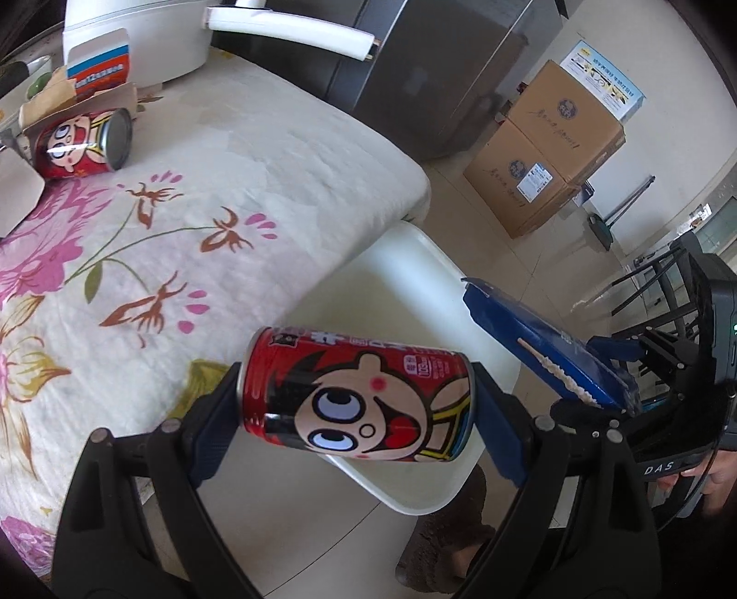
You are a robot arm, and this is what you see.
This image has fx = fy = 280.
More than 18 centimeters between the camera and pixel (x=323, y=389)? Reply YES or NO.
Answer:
NO
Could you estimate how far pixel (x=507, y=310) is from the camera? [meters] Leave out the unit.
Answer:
0.157
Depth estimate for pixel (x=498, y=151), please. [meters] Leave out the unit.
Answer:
0.823
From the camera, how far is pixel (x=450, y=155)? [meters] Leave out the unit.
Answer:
1.016
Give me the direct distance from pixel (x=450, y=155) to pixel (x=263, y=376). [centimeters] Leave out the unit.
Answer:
116.7
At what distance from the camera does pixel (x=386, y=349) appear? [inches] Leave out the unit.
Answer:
4.1
